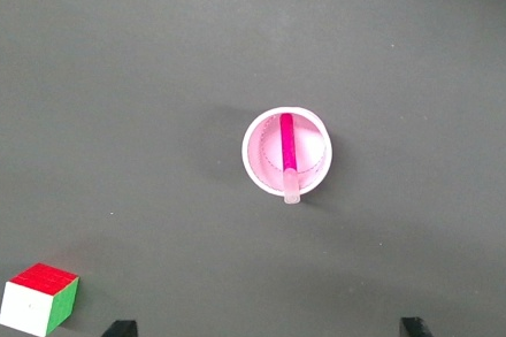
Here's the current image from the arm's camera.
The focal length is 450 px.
Q1. If someone meant to list the pink cup and the color cube near (38, 298) from left to right but mistakenly went right to left, which would they name first, the pink cup or the color cube near (38, 298)?
1. the color cube
2. the pink cup
A1. 2

Q2. Scanning the photo from the right edge inward, does the color cube near (38, 298) show up earlier than the pink cup?
1. no
2. yes
A2. 1

